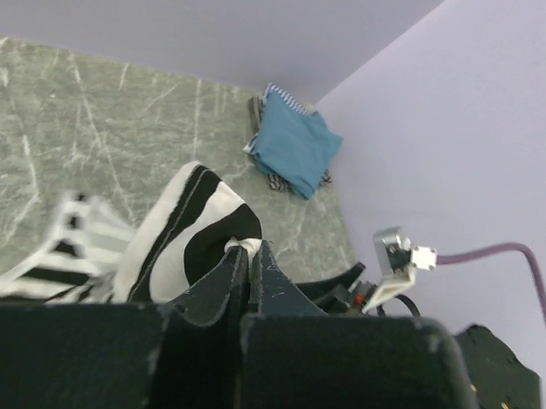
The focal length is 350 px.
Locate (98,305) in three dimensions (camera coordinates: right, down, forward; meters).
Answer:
(-0.018, 0.010, 0.034)

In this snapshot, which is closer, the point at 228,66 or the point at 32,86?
the point at 32,86

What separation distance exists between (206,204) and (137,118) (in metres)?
0.491

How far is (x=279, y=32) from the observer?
2.175ft

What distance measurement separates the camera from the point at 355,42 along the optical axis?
0.750 meters

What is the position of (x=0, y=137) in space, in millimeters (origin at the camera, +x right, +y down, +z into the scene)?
(-373, -92, 464)

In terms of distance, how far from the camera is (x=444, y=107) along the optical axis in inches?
27.39

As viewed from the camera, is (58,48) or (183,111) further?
(183,111)

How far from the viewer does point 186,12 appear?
0.567m

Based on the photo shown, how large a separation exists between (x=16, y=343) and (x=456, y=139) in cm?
76.5

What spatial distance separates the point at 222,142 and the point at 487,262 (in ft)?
1.818

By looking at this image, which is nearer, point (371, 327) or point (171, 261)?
point (371, 327)

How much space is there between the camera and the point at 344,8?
645 mm

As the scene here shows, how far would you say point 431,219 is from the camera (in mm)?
719

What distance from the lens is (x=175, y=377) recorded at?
0.043 meters

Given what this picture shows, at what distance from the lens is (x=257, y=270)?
0.107 meters

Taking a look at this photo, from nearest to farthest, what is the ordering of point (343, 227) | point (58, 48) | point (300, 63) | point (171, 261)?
point (171, 261) → point (58, 48) → point (300, 63) → point (343, 227)

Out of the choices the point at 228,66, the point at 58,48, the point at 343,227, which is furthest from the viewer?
the point at 343,227

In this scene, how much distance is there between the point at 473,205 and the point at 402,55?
1.182ft

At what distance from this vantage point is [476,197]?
25.70 inches

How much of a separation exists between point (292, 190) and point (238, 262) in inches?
26.43

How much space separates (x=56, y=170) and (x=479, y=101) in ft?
2.390

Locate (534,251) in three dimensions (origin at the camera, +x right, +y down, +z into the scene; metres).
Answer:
(0.442, 0.080, 0.587)
